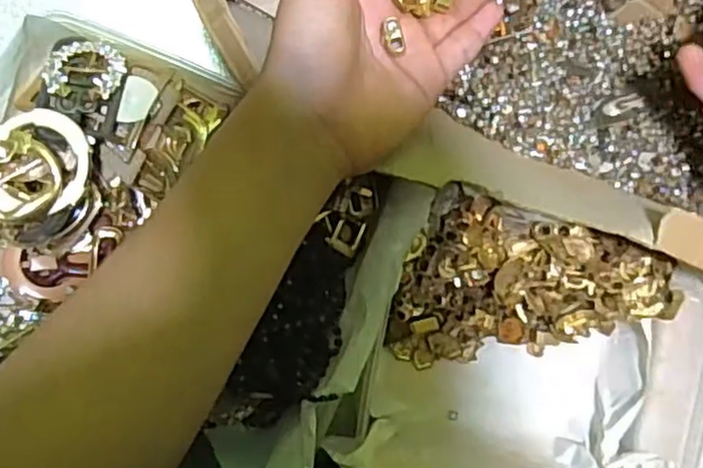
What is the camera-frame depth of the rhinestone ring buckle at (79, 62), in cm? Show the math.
Edge pixels: (41, 73), (126, 73)
Real size across the view ≈ 4.0 cm
Apparent size = 126 - 41 = 85 px
Focal length ≈ 680 px
Distance from the camera = focal length · real size / apparent size = 680 · 4.0 / 85 = 32.0 cm
